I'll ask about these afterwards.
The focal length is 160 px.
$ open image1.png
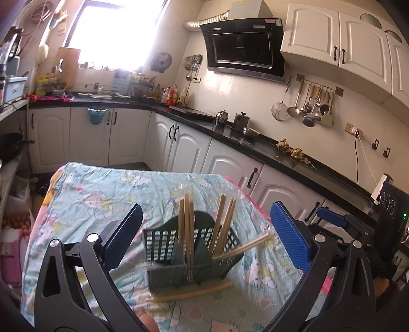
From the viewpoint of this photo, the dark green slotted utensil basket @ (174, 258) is 268 mm away.
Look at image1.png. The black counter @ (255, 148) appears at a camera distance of 881 mm.
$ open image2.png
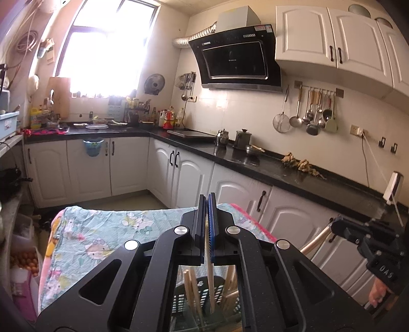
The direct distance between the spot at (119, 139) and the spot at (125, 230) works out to 1046 mm.
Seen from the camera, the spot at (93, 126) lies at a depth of 1194 mm.
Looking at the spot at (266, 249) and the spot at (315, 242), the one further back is the spot at (315, 242).
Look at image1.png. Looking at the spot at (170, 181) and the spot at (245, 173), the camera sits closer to the spot at (170, 181).
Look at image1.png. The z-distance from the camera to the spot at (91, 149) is 1185 mm.
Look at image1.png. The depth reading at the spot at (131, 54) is 1476 mm.
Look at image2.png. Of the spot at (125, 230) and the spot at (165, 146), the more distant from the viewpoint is the spot at (165, 146).
